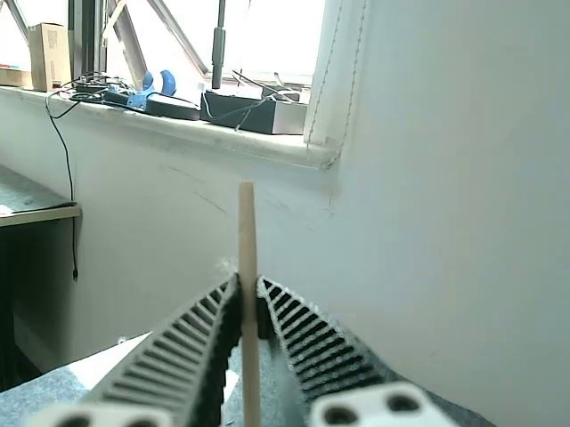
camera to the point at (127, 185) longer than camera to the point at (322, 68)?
Yes
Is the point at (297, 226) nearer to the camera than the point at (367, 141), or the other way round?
The point at (367, 141)
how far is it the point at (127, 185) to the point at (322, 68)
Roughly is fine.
0.54 metres
